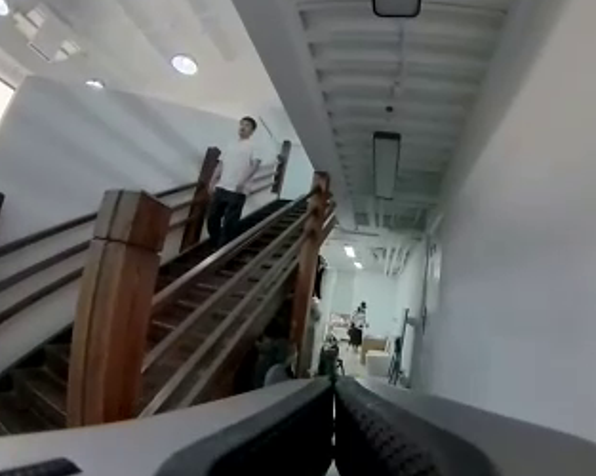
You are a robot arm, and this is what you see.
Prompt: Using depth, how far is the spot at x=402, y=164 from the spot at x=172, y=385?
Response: 2.87 m.

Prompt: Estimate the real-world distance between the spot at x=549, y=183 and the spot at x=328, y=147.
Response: 2.07 m.

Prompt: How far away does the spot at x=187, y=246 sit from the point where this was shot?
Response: 3.64 m.

